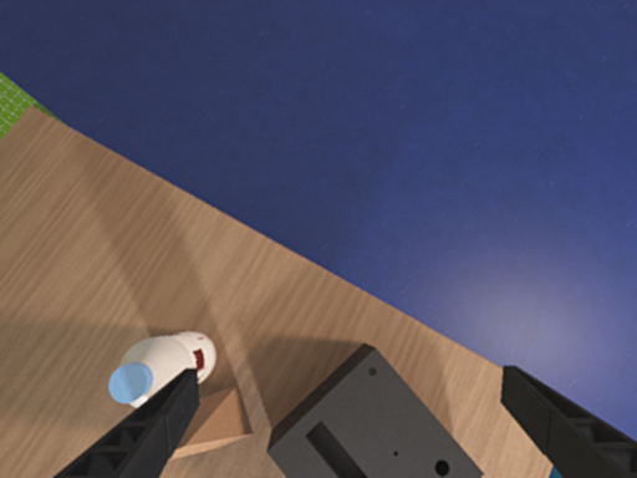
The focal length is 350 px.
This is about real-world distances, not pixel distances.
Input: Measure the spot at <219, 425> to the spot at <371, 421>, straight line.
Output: about 0.159 meters
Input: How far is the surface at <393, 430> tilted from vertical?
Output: about 90°
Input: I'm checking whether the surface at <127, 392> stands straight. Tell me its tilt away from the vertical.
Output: about 90°
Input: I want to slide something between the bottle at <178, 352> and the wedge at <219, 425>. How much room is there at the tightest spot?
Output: about 0.019 meters
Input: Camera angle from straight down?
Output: about 12°
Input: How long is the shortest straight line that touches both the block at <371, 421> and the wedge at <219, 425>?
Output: about 0.023 meters
